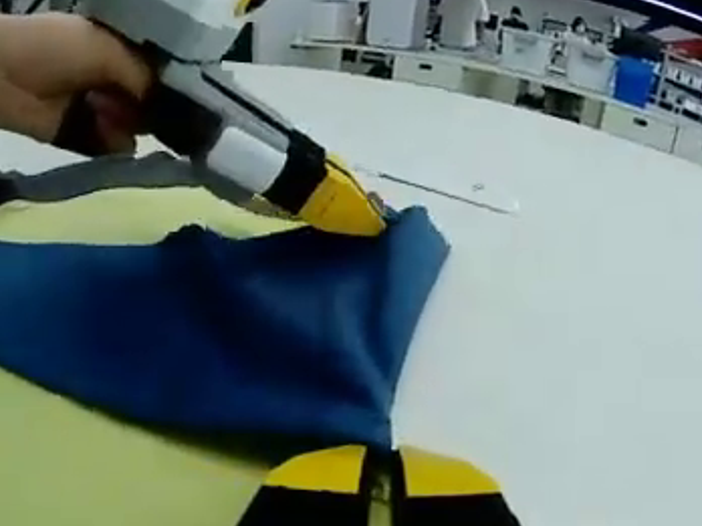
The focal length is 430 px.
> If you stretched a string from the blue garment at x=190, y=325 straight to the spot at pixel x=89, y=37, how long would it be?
0.130 m.
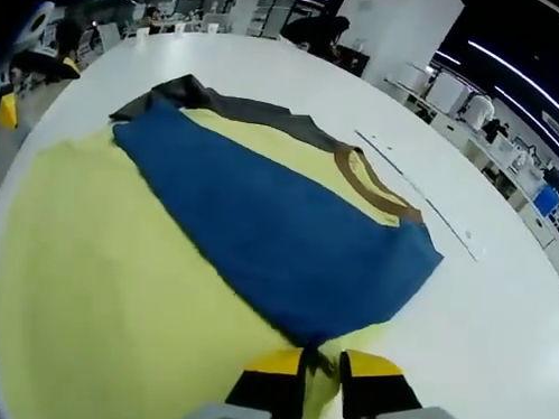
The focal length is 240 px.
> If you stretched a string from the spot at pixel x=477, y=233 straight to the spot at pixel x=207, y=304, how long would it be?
0.390 m.
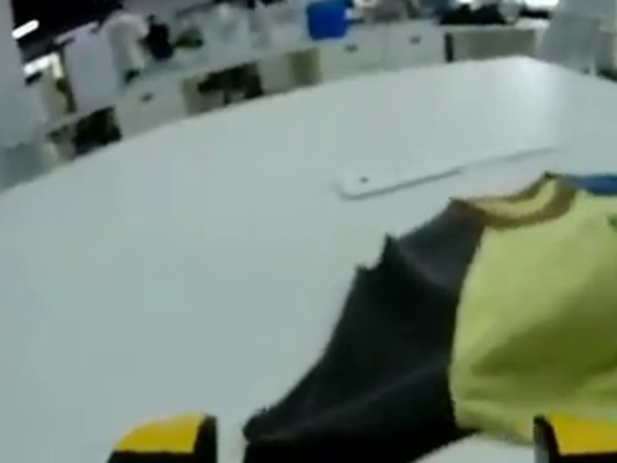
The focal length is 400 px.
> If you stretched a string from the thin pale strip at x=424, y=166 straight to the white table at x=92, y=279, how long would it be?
0.380 m.
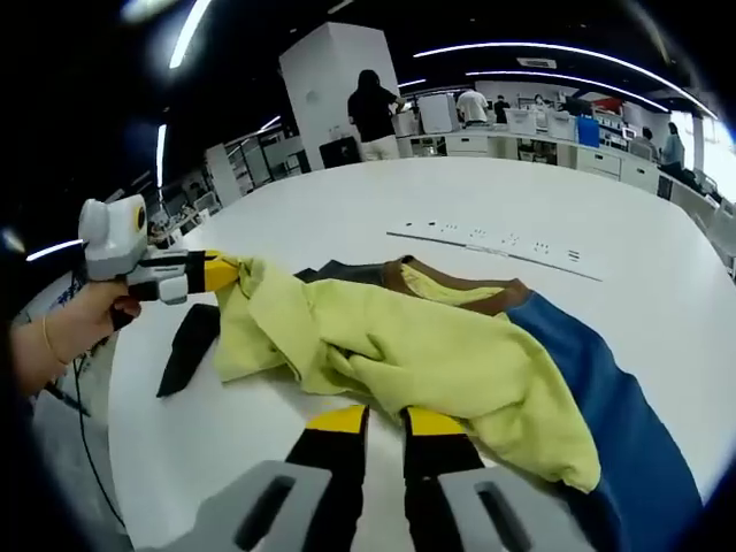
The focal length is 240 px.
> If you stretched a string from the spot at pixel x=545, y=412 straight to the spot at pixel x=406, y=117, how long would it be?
2.546 m.
